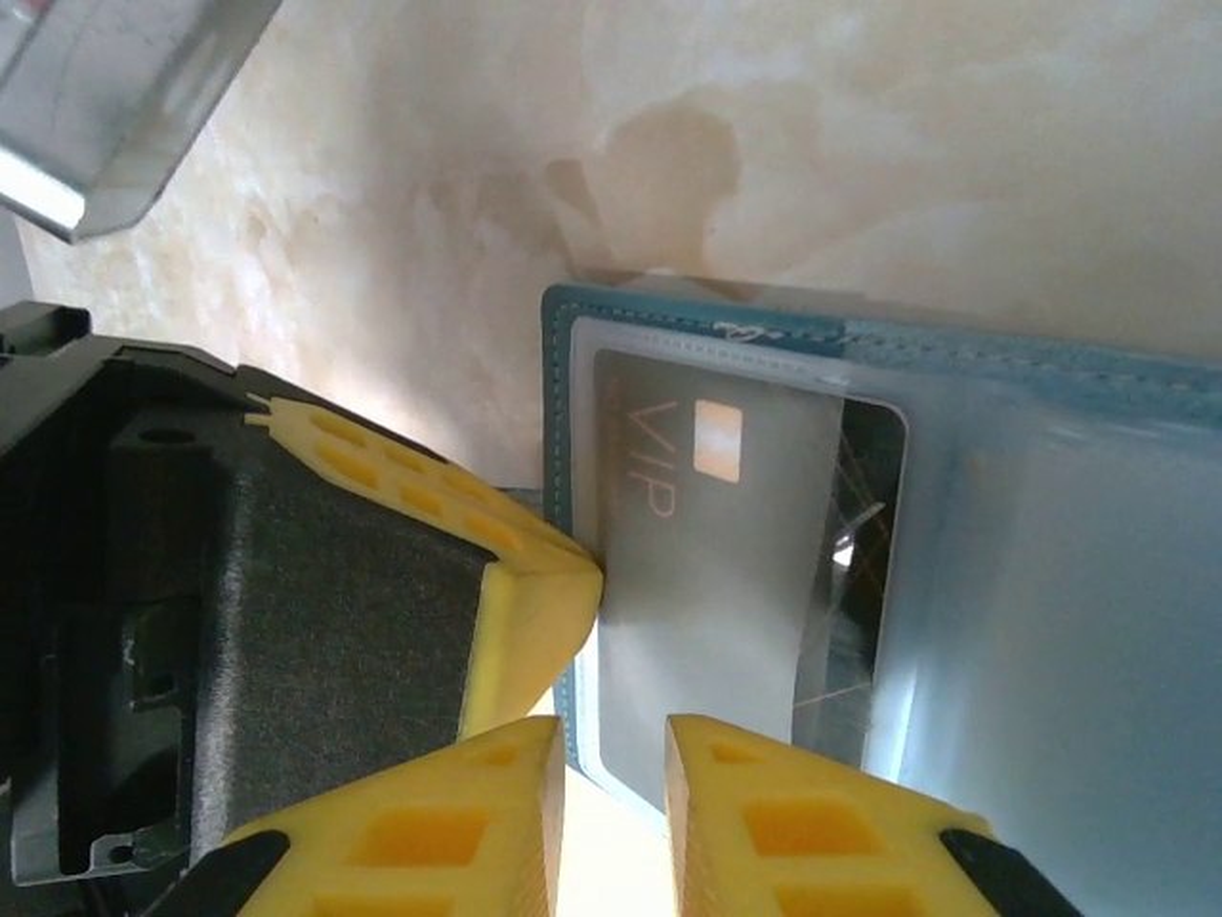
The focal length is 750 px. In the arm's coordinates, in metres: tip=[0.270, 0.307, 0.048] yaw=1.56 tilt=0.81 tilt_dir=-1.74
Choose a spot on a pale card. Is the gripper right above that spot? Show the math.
Pale card: pixel (707, 554)
Spot straight below the gripper: (753, 658)
Error right in the picture ≈ -0.010 m
Error up in the picture ≈ 0.014 m
Picture right, in the arm's axes = (cos(yaw), sin(yaw)) = (cos(1.56), sin(1.56)) = (0.011, 1.000)
Picture up, in the arm's axes = (-sin(yaw), cos(yaw)) = (-1.000, 0.011)
Move = error right · picture right + error up · picture up = -0.010 · (0.011, 1.000) + 0.014 · (-1.000, 0.011) = (-0.014, -0.010) m
Goal = tip + move = (0.270, 0.307) + (-0.014, -0.010) = (0.256, 0.297) m
Distance to move = √((-0.014)² + (-0.010)²) = 0.017 m
Lined up (within 0.02 m)? 0.017 < 0.02, so yes
